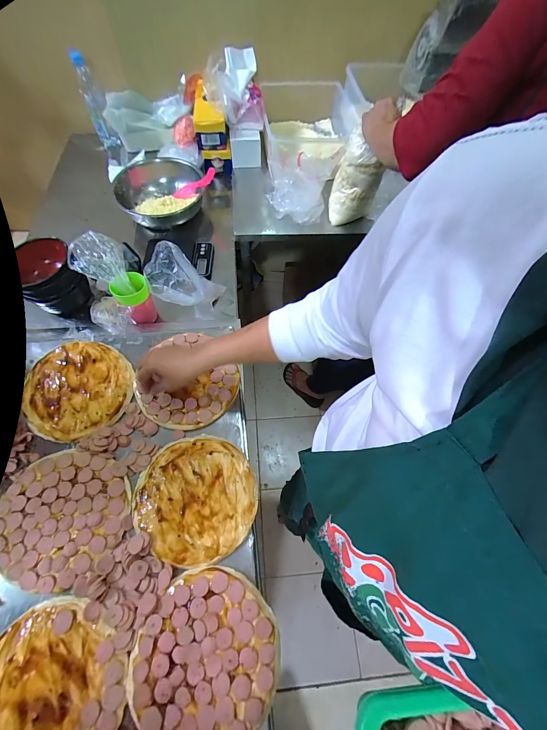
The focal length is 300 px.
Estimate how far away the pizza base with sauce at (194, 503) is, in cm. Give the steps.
Edge pixels: (194, 437), (194, 567)
Physical span ≈ 21.7 cm
Span in the image = 567 - 437 = 130 px
Distance from the camera = focal length × physical span / span in the image = 300 × 21.7 / 130 = 50.1 cm
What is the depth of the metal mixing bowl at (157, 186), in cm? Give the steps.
Edge pixels: (113, 193), (201, 194)
Physical span ≈ 26.3 cm
Span in the image = √((201 - 113)² + (194 - 193)²) = 88 px
Distance from the camera = focal length × physical span / span in the image = 300 × 26.3 / 88 = 89.7 cm
